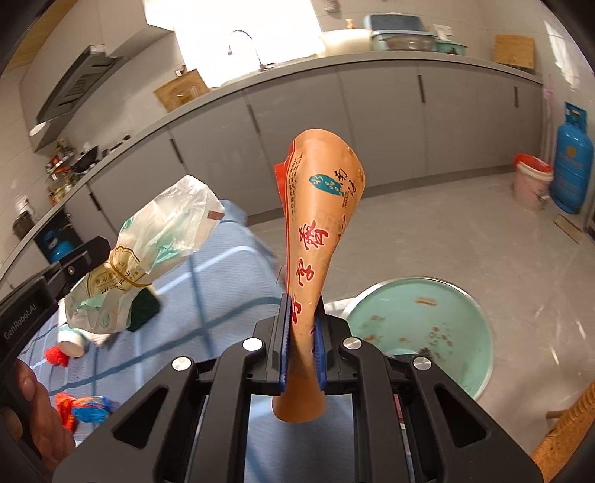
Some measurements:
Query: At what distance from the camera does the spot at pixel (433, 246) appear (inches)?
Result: 33.2 in
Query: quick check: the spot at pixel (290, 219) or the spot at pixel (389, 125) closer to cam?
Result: the spot at pixel (290, 219)
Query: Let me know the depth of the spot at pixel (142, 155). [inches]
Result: 38.3 in
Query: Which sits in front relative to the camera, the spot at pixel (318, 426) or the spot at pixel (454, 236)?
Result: the spot at pixel (318, 426)
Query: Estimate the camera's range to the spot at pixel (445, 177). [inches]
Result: 43.4 in
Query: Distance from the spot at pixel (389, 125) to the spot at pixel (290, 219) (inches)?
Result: 43.0 in
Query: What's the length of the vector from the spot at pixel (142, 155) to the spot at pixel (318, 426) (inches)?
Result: 53.5 in
